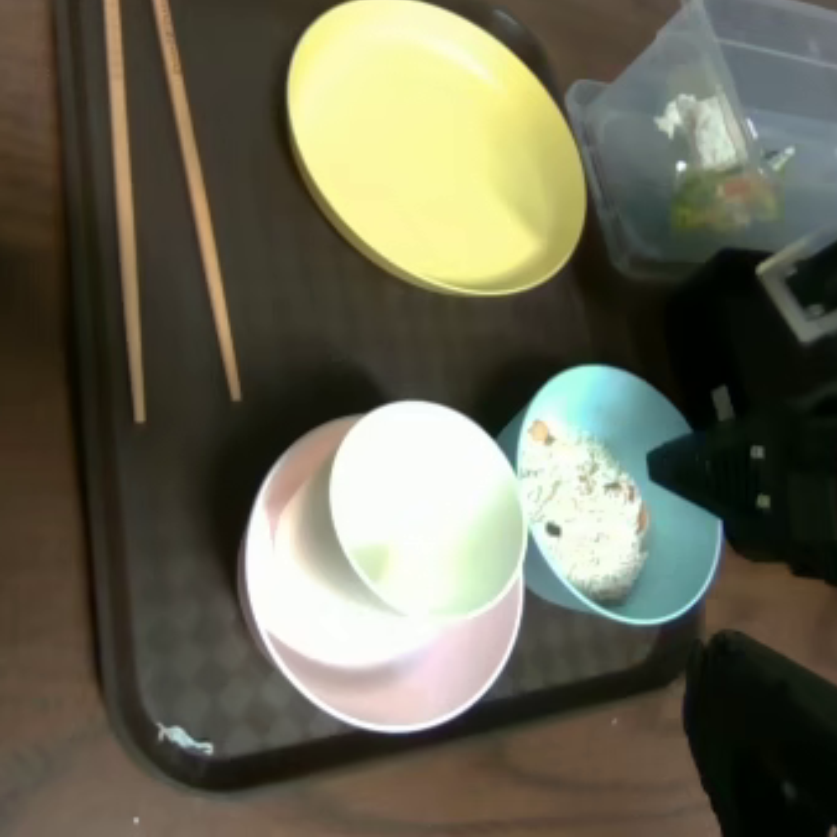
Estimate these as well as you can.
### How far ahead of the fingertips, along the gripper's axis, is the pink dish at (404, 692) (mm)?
155 millimetres

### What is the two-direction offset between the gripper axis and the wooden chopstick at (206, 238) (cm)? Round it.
5 centimetres left, then 3 centimetres down

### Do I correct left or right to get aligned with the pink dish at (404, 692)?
right

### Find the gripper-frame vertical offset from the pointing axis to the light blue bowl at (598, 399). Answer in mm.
109 millimetres down

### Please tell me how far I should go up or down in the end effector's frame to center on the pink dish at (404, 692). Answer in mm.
166 millimetres down

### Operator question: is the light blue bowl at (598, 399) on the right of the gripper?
yes

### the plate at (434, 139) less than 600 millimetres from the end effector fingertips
yes

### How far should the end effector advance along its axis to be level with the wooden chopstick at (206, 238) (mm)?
294 millimetres

